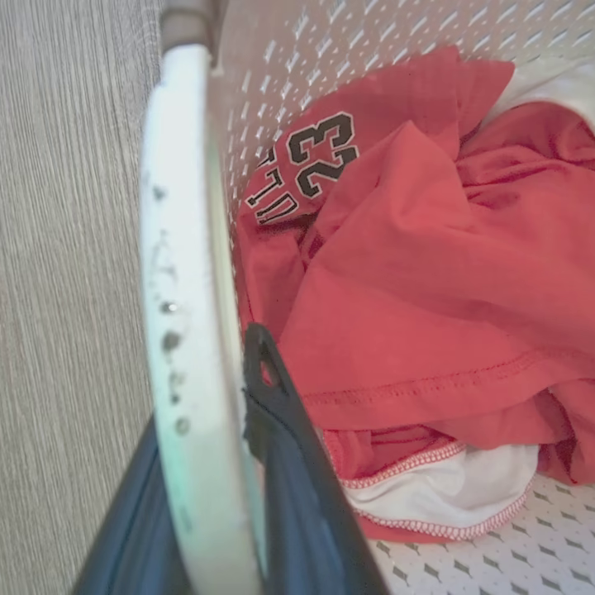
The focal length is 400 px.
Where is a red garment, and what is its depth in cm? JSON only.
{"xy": [502, 287], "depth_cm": 13.5}
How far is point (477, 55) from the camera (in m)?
0.182
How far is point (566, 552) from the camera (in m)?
0.161
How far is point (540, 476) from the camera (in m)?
0.194
